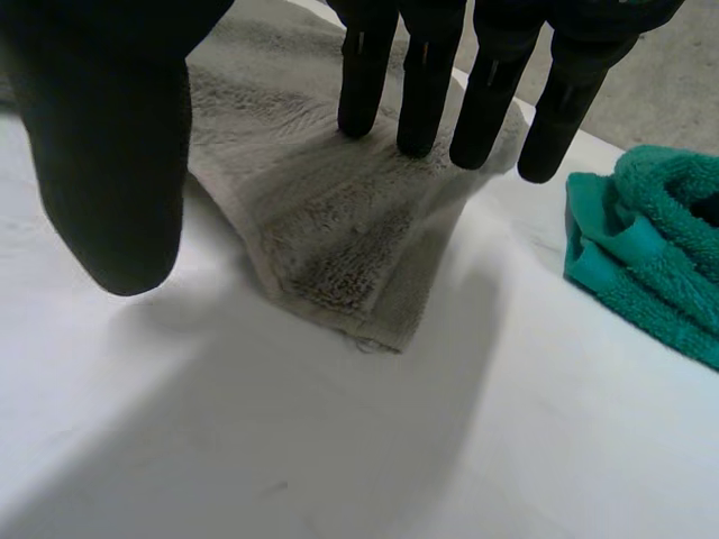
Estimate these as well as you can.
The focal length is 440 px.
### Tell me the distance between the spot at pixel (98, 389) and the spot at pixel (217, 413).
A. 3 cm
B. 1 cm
A. 3 cm

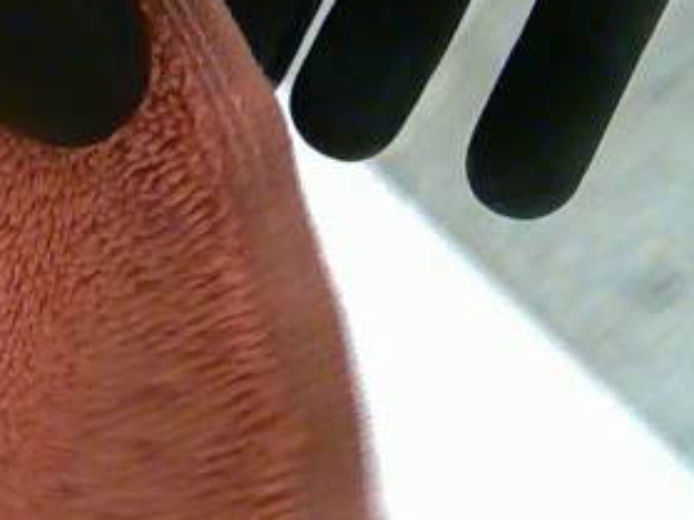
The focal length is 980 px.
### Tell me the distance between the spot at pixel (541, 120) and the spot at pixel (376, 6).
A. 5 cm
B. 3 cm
B. 3 cm

